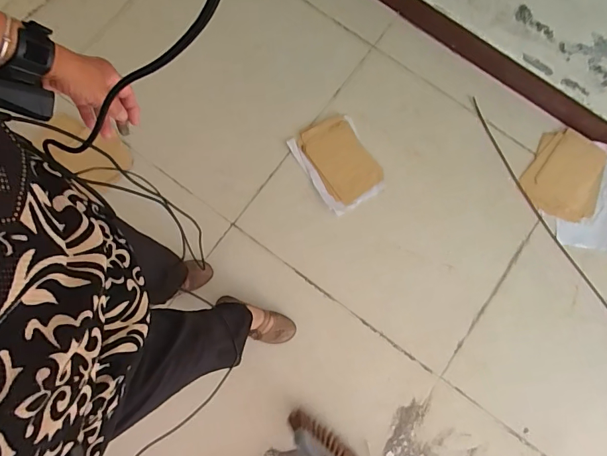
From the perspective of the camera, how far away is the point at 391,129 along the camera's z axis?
144.2 cm

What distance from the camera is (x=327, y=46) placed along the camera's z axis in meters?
1.601

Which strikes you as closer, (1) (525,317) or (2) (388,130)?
(1) (525,317)

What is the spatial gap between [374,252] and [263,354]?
489 millimetres

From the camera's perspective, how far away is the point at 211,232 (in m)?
1.308

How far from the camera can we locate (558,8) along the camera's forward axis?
3.756ft

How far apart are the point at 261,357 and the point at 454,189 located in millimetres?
853

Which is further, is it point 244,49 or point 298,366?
point 244,49

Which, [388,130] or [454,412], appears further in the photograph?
[388,130]

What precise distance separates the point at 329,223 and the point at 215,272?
414 millimetres

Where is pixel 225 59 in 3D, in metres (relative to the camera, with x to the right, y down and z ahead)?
(-0.296, -0.639, 1.488)

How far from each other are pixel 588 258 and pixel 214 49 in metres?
1.524

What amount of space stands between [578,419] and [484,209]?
703mm

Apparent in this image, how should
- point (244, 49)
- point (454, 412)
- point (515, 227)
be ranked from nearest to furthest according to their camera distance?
point (454, 412), point (515, 227), point (244, 49)

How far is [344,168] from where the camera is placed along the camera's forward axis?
1.381m

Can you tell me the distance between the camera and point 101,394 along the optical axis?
35.6cm

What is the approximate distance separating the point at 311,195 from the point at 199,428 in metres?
0.819

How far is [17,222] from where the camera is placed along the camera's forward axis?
0.212 metres

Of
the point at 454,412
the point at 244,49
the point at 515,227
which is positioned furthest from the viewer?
the point at 244,49

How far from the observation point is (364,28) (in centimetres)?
160.0

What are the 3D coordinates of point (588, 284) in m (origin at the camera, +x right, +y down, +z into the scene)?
(0.953, 0.187, 1.305)

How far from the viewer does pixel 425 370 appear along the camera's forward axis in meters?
1.236

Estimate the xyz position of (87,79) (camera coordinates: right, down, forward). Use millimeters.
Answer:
(-260, -179, 471)
